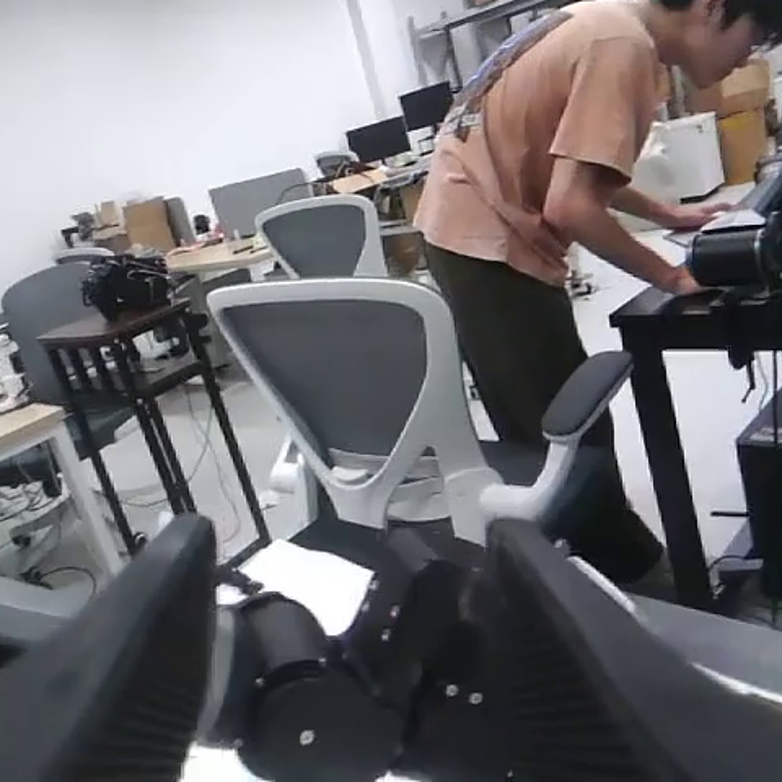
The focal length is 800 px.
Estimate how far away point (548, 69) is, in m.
1.39
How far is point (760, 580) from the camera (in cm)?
167.3
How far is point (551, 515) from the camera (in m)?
1.30
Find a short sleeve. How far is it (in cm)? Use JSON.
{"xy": [611, 101], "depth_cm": 133.1}
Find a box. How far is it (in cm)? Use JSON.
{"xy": [742, 90], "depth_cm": 592.2}
